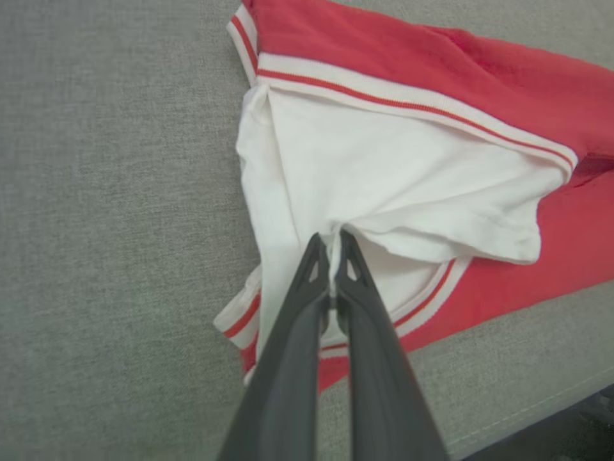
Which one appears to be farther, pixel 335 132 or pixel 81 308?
pixel 335 132

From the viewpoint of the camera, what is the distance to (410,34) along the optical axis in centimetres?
16.3

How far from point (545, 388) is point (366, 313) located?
0.15 meters

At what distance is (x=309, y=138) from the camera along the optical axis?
0.14 meters

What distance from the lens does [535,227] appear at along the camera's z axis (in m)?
0.15

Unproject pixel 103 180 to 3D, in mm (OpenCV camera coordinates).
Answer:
(-86, -21, 134)

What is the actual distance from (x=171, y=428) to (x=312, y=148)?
127mm

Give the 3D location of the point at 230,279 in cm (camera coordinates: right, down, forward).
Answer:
(-3.2, 2.0, 13.4)

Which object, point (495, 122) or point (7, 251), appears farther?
point (495, 122)

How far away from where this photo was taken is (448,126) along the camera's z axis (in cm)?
15.6

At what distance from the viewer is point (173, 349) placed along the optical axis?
0.12 metres

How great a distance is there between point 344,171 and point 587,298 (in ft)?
0.53

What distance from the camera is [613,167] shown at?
18.5cm

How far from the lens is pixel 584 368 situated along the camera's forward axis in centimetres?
16.4

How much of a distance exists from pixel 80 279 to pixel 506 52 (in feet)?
0.82

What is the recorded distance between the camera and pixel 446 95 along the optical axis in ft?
0.52

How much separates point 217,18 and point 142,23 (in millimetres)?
39

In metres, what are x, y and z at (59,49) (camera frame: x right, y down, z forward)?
(-0.120, -0.087, 0.147)

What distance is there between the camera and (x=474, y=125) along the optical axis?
0.15m

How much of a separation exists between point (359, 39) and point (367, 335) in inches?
6.01
